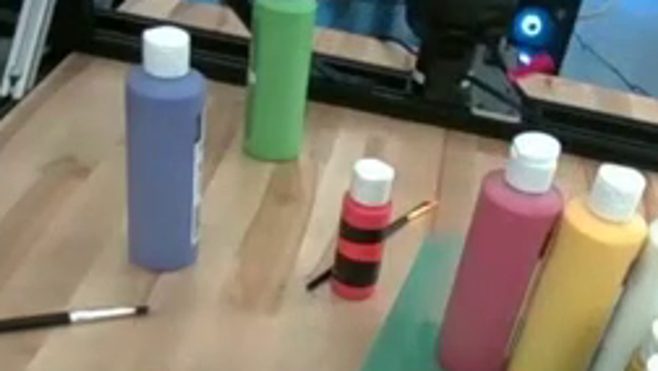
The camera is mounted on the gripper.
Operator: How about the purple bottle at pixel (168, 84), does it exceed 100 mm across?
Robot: No
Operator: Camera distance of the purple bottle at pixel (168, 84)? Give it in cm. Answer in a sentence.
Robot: The purple bottle at pixel (168, 84) has a depth from the camera of 51.2 cm.
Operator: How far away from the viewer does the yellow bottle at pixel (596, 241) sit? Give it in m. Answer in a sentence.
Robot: In camera coordinates, the yellow bottle at pixel (596, 241) has a depth of 0.472 m.
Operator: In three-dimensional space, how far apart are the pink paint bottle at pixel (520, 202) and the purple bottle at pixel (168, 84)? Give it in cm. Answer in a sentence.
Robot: In the real scene, the pink paint bottle at pixel (520, 202) and the purple bottle at pixel (168, 84) are separated by 22.5 cm, point to point.
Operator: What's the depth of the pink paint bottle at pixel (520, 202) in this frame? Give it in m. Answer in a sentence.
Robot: Measured from the camera, the pink paint bottle at pixel (520, 202) is 0.476 m away.
